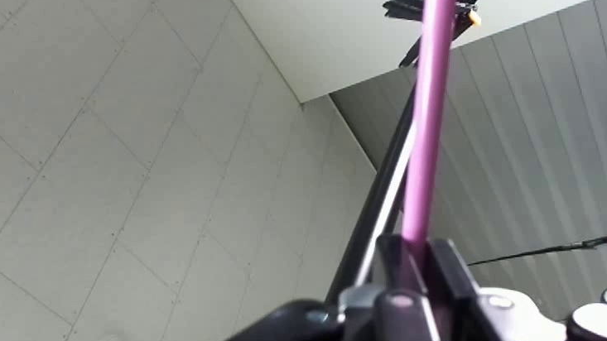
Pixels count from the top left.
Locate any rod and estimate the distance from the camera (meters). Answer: column 377, row 213, 0.35 m
